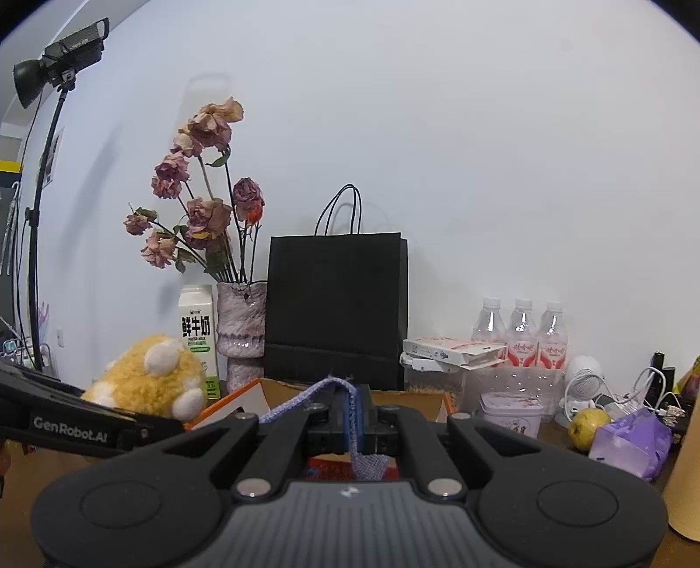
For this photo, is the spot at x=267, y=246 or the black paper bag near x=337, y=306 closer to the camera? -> the black paper bag near x=337, y=306
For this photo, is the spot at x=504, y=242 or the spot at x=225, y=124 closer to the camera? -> the spot at x=225, y=124
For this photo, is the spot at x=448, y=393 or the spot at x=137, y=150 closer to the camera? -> the spot at x=448, y=393
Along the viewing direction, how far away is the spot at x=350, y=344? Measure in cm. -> roughly 54.9 cm
